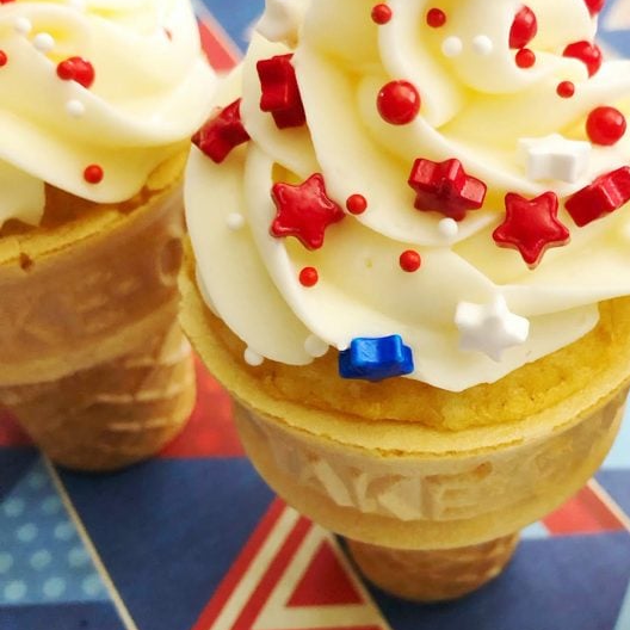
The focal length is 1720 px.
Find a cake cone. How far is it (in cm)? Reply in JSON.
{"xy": [422, 468], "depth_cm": 20.6}
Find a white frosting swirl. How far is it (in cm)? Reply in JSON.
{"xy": [442, 131], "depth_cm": 20.6}
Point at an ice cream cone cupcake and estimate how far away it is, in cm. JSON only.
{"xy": [433, 223], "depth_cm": 20.0}
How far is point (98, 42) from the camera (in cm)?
21.8
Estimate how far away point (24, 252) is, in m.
0.217
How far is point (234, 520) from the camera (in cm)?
25.3
